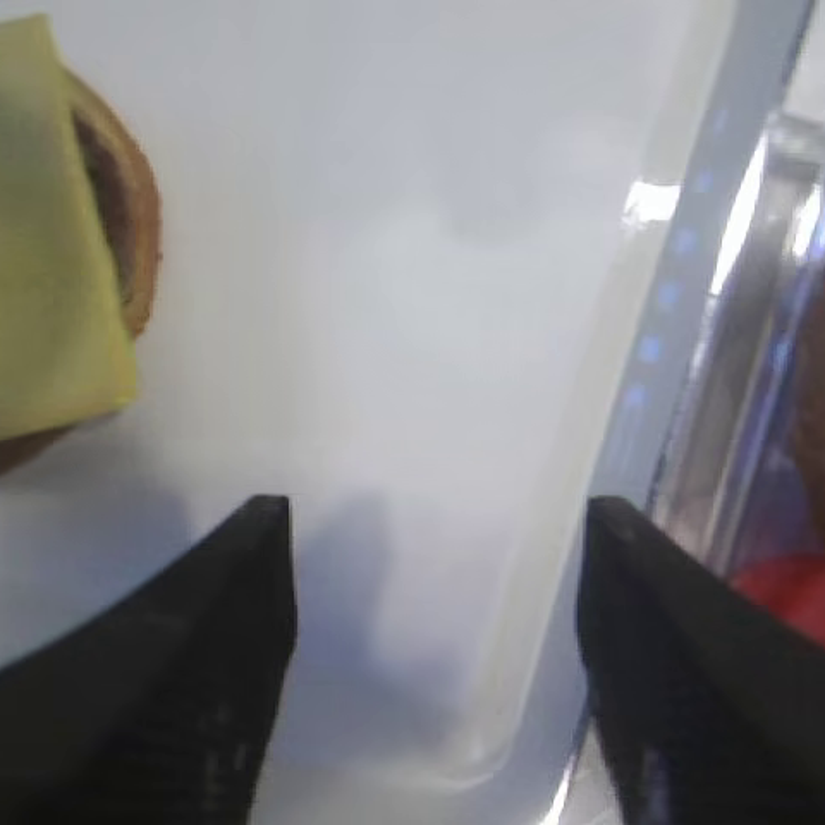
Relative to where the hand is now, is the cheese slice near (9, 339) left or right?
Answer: left
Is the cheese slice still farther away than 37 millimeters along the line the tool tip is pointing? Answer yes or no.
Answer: yes
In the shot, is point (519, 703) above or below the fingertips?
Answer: below
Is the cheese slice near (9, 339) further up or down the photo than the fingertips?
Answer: up
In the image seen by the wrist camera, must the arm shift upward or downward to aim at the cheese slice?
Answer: up
